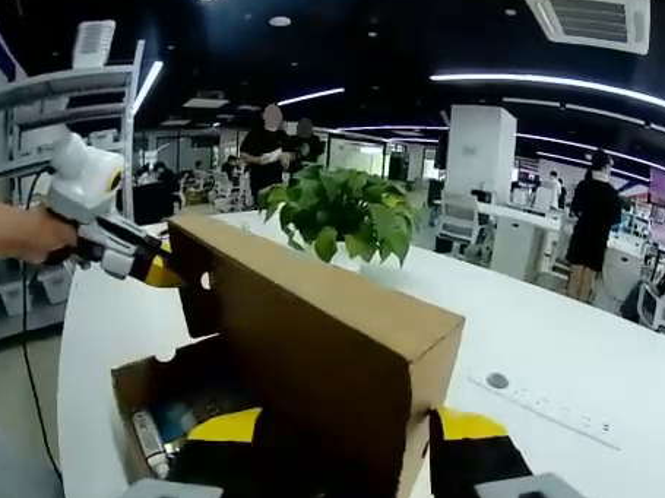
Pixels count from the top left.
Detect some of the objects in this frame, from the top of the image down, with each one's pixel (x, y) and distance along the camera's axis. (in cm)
- white office chair: [224, 194], 546.6 cm
- green potted plant: [322, 209], 63.5 cm
- white office chair: [458, 218], 321.7 cm
- white desk: [548, 224], 259.4 cm

